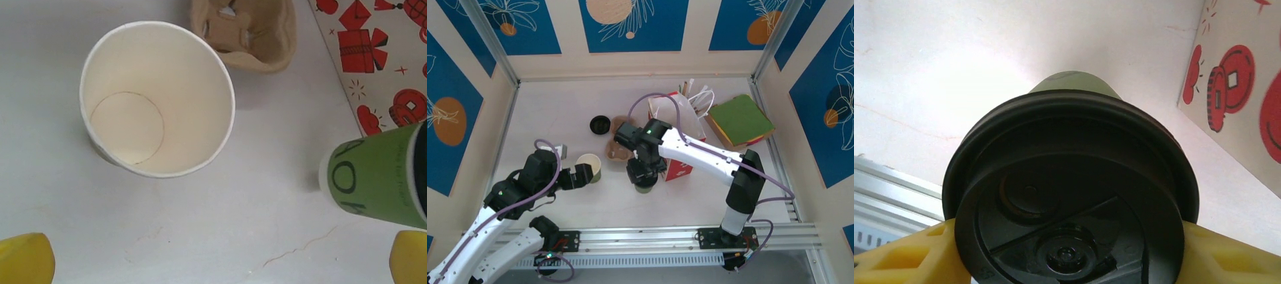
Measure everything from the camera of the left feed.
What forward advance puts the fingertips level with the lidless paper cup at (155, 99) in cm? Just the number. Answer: 19.4
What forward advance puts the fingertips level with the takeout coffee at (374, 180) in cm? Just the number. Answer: 13.9
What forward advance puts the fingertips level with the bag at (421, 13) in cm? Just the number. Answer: 23.4
